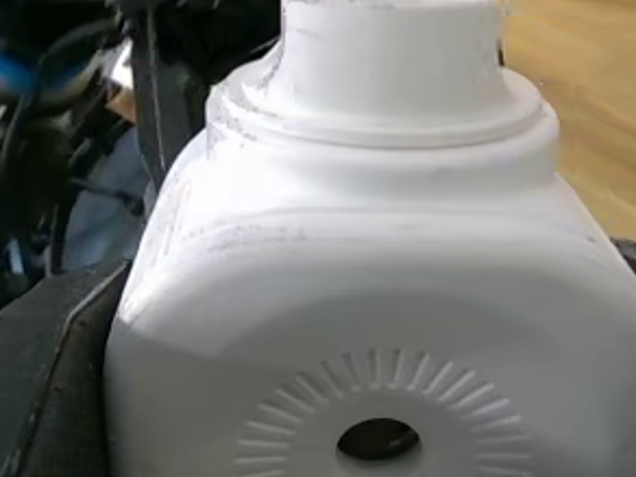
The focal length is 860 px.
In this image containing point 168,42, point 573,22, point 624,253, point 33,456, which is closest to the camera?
point 33,456

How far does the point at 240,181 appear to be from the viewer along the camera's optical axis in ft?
0.27

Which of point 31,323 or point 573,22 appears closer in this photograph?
point 31,323

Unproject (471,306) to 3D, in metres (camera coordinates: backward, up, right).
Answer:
(-0.077, -0.006, 0.014)

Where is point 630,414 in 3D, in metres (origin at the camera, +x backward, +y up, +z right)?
(-0.082, -0.017, 0.030)

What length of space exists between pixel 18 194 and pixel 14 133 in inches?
1.05

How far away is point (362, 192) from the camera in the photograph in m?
0.08

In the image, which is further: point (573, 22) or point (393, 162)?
point (573, 22)

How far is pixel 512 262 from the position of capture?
7.5cm

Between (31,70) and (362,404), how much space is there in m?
0.26

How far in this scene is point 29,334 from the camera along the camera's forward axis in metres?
0.08

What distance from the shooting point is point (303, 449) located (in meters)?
0.08

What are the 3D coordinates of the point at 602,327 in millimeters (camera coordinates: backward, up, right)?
(-78, -8, 26)

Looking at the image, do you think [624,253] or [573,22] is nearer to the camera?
[624,253]

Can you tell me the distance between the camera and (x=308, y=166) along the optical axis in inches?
3.11

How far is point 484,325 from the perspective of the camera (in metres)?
0.08

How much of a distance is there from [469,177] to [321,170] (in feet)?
0.04

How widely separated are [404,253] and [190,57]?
0.434 feet

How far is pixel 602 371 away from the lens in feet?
0.26

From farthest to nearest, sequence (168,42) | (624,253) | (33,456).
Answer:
(168,42), (624,253), (33,456)

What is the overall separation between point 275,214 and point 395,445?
2.8 cm

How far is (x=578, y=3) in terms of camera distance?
20.12 inches

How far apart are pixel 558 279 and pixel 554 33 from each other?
0.47 m
